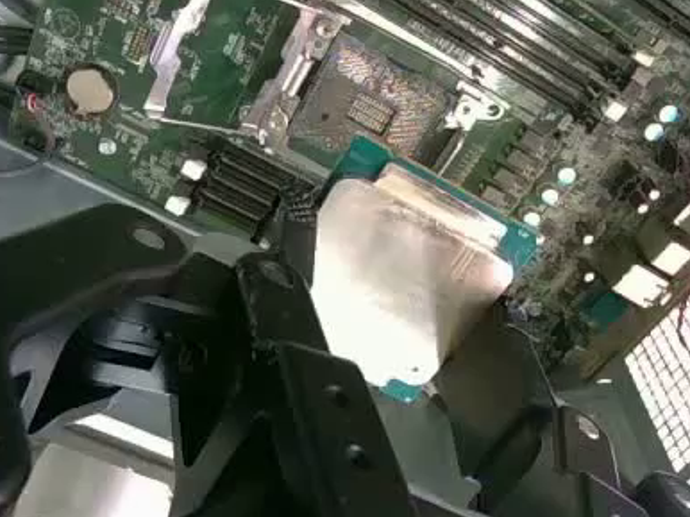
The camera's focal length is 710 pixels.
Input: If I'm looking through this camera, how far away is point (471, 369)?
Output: ~14.2cm
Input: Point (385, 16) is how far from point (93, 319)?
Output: ~23.7cm
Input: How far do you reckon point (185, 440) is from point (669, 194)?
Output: ~29.4cm
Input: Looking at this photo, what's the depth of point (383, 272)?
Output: ~14.4cm
